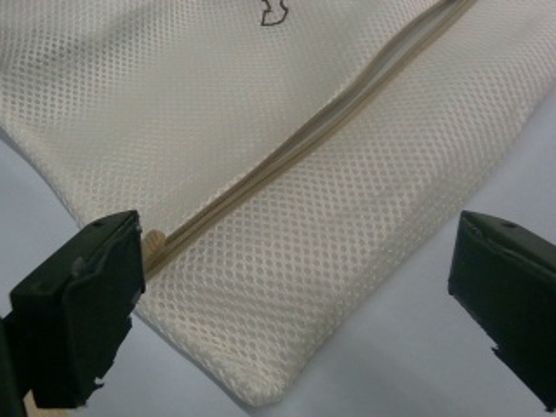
Q1. What's the distance between the zipper at pixel 313,131 and pixel 7,280, in mm?
A1. The distance separating the zipper at pixel 313,131 and pixel 7,280 is roughly 162 millimetres.

Q2. Compare the depth of pixel 7,280 and pixel 445,49; which is closer to the camera?
A2. Of pixel 7,280 and pixel 445,49, the one in front from the camera's view is pixel 7,280.

Q3. Determine whether pixel 65,360 is positioned farther from the camera than the zipper at pixel 313,131. True or false?
A3. False.

Q4. Give the 3D distance separating pixel 445,56 and pixel 65,360. Give it in mm.
A4. The actual distance between pixel 445,56 and pixel 65,360 is close to 222 millimetres.

Q5. Distance of pixel 445,56 from the lens, in mm?
A5. From the lens, pixel 445,56 is about 209 millimetres away.

Q6. Checking: how far is pixel 270,119 from pixel 503,51, in mm?
A6. Pixel 503,51 lies at a distance from pixel 270,119 of about 133 millimetres.

Q7. Pixel 14,219 — depth, in mm?
A7. The depth of pixel 14,219 is 185 millimetres.

Q8. Estimate the camera's range to pixel 270,119. Give it in mm.
A8. In camera coordinates, pixel 270,119 has a depth of 205 millimetres.

